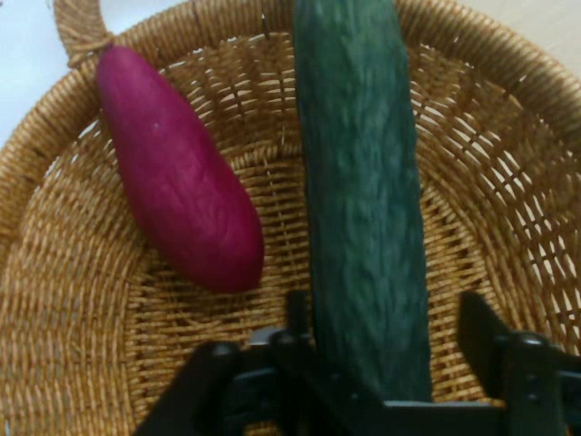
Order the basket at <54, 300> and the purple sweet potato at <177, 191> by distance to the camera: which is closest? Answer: purple sweet potato
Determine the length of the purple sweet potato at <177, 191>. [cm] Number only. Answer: 11.3
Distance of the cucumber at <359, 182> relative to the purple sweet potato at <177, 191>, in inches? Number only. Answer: 3.4
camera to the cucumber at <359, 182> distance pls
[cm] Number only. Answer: 16.8
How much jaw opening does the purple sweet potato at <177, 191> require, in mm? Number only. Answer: 43
